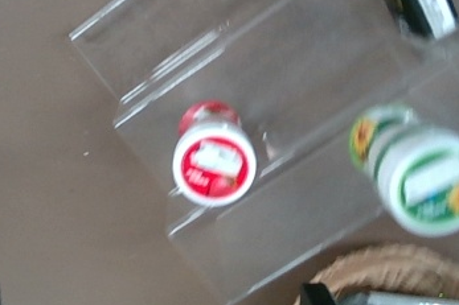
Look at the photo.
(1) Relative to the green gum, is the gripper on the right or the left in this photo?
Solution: left
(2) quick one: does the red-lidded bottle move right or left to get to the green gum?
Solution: right
